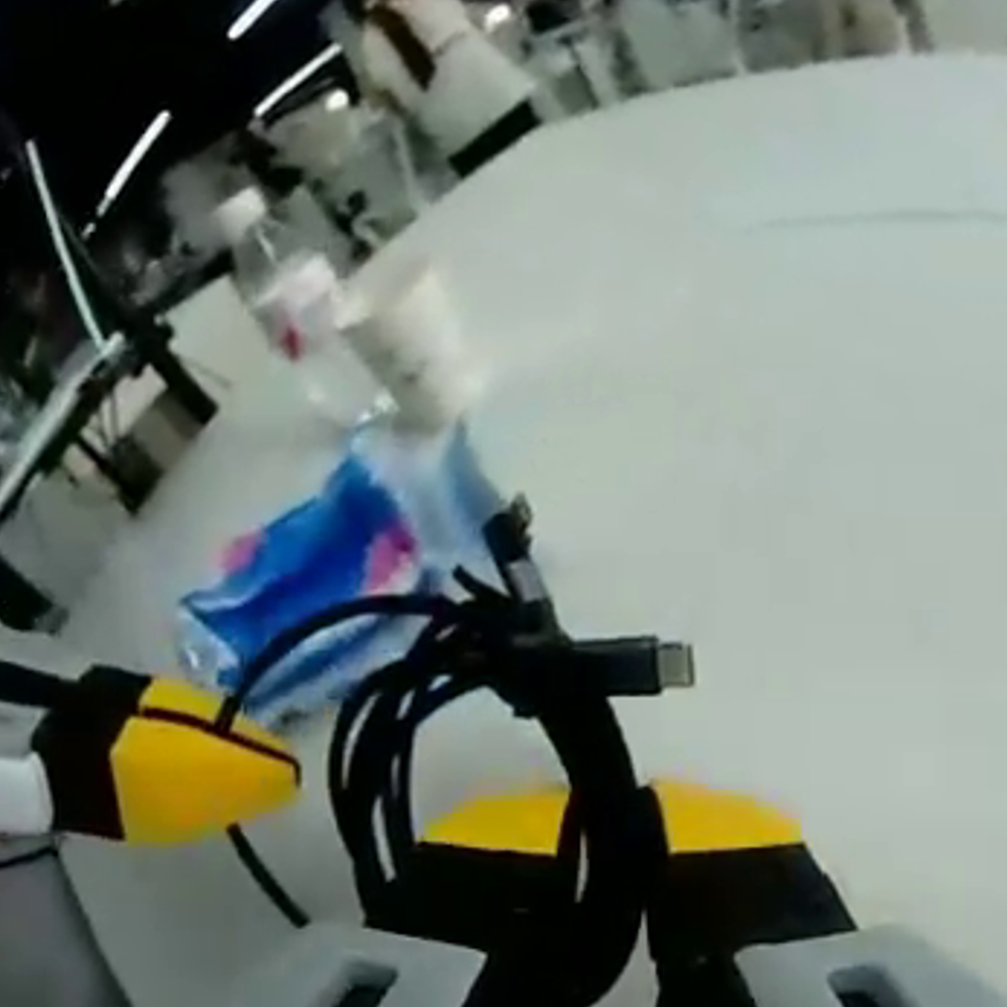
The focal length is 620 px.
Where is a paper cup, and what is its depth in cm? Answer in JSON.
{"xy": [404, 335], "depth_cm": 30.4}
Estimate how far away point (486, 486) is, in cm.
23.4
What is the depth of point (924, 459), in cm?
19.9
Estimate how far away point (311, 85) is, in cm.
359.2
